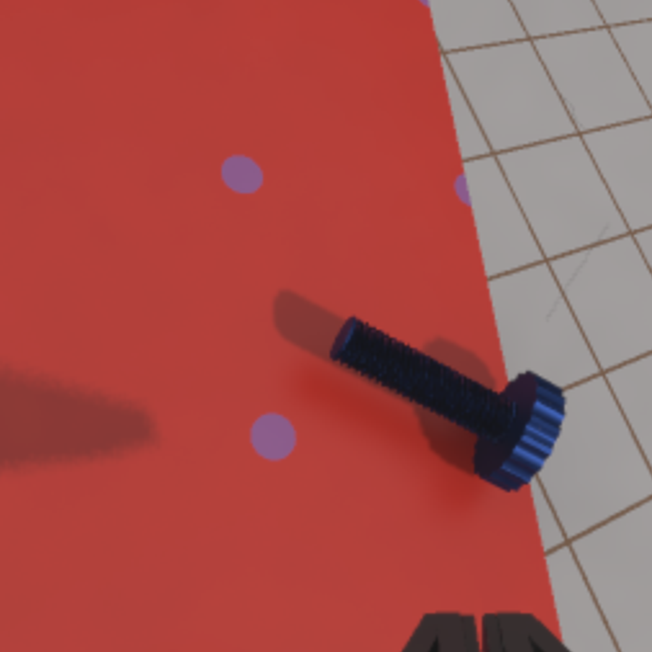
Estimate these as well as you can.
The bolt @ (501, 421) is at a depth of eighteen centimetres.
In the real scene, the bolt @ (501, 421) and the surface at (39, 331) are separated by seven centimetres, point to point.
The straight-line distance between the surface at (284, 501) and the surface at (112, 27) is nine centimetres.
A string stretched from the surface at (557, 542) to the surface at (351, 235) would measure six centimetres.
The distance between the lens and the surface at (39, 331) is seventeen centimetres.
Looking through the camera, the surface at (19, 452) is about sixteen centimetres away.
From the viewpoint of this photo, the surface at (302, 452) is eighteen centimetres away.
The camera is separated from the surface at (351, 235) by nineteen centimetres.
